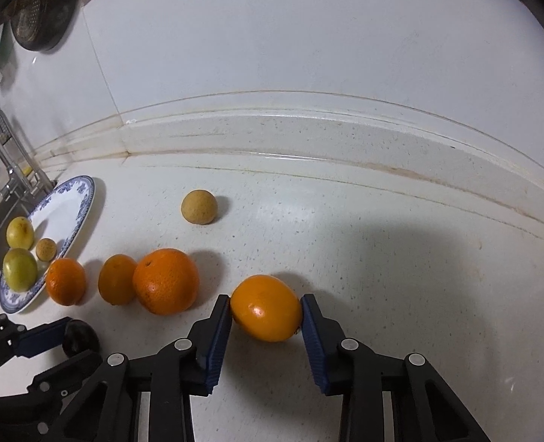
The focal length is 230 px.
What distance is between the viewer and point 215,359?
7.2 centimetres

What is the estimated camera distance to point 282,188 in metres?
0.191

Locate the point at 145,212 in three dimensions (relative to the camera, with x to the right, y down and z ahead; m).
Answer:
(-0.115, -0.009, 0.190)

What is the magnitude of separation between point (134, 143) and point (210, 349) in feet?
0.956

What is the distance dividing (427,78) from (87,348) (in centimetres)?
31.4

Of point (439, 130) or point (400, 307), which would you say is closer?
point (400, 307)

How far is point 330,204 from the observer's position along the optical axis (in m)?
0.174

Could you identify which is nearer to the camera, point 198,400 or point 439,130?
point 198,400

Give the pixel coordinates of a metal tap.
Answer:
[2,149]

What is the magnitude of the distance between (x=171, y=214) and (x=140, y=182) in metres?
0.081

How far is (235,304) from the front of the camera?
0.106m

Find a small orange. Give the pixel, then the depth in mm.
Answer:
(266,308), 98 mm

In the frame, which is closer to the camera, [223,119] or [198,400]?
[198,400]

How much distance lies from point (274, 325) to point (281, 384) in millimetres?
36

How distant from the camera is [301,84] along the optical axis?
0.174 m

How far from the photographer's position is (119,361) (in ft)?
0.185

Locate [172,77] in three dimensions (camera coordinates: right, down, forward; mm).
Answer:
(-101, -152, 192)

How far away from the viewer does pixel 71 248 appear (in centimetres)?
17.1

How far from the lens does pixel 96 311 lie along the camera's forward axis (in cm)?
12.8
